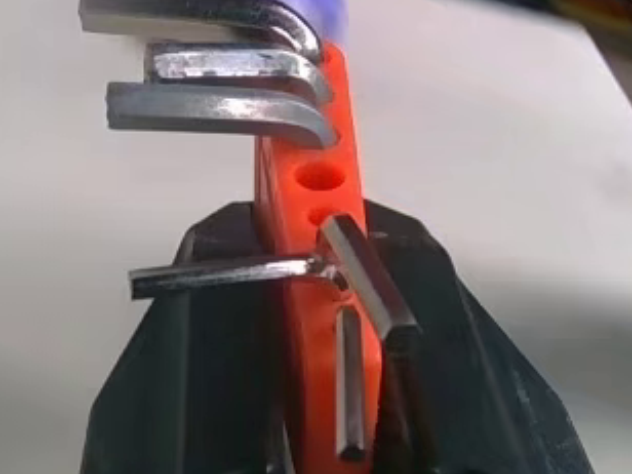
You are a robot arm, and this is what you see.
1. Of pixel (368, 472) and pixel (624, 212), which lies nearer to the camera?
pixel (368, 472)
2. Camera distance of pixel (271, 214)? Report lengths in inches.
approximately 3.2 inches
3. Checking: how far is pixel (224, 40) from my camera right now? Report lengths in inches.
approximately 3.3 inches
